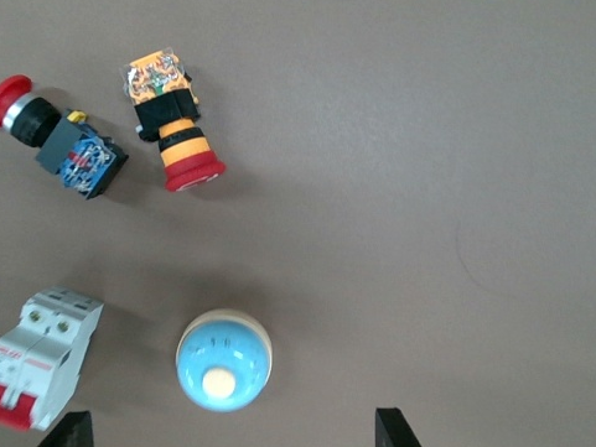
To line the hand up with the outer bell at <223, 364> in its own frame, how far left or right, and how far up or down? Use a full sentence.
To line the gripper up with the outer bell at <223, 364> in its own frame, it should move 0.5 in left and 1.1 in down.
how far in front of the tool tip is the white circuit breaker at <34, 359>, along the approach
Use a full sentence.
The white circuit breaker at <34, 359> lies ahead of the gripper tips, along the gripper axis, by 4.0 in.
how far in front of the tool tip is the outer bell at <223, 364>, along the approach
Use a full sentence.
The outer bell at <223, 364> lies ahead of the gripper tips, along the gripper axis, by 4.9 in.
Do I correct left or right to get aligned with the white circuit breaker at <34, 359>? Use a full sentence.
To grasp the white circuit breaker at <34, 359>, the jaws have to slide left.
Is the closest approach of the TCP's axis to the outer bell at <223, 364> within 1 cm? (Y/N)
N.
